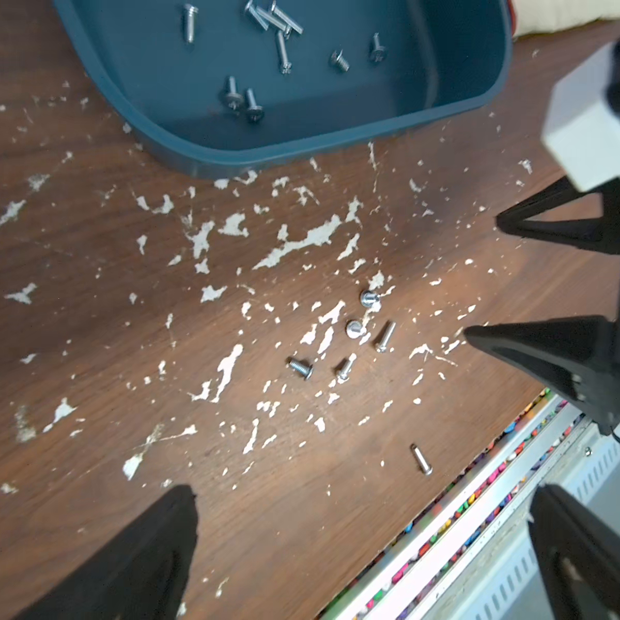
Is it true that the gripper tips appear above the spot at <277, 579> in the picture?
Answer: Yes
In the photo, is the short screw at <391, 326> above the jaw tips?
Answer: Yes
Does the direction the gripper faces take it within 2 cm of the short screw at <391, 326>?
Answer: No
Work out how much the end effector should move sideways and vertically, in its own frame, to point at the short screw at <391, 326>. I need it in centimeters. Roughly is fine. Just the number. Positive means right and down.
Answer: 2, 4
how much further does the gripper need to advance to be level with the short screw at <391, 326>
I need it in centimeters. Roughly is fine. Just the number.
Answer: 16
